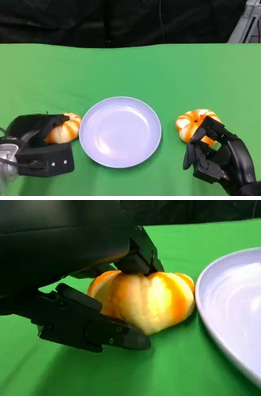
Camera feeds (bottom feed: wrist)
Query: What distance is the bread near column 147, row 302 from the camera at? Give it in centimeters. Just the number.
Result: 12.6
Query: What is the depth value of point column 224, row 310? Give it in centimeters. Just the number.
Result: 14.9
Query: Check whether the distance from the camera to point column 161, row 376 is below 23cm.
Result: Yes.
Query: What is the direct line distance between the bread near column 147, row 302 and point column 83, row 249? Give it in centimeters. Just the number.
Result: 7.0
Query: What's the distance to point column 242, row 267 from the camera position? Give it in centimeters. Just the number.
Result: 18.2
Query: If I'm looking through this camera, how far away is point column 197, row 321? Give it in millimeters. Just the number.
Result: 149
